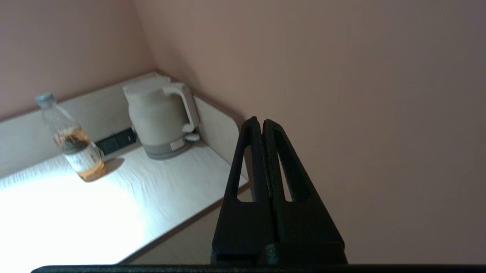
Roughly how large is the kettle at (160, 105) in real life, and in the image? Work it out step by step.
Real size ~ 20.6 cm
Edges: (152, 78), (175, 155)
Size in pixels = sqrt((175 - 152)**2 + (155 - 78)**2) = 80 px
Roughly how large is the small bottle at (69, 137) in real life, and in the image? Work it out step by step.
Real size ~ 22.9 cm
Edges: (41, 95), (97, 178)
Size in pixels = sqrt((97 - 41)**2 + (178 - 95)**2) = 100 px
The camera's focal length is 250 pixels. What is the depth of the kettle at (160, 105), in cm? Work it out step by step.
Depth = focal length * real size / size in pixels = 250 * 20.6 / 80 = 64.4 cm
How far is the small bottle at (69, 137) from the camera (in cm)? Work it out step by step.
Depth = focal length * real size / size in pixels = 250 * 22.9 / 100 = 57.2 cm
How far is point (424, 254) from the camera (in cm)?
27.6
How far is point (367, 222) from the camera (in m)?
0.328
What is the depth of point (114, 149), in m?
0.729
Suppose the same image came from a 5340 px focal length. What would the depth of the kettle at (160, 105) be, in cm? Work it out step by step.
Depth = focal length * real size / size in pixels = 5340 * 20.6 / 80 = 1375.1 cm
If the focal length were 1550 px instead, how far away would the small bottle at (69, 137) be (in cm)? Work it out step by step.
Depth = focal length * real size / size in pixels = 1550 * 22.9 / 100 = 354.9 cm
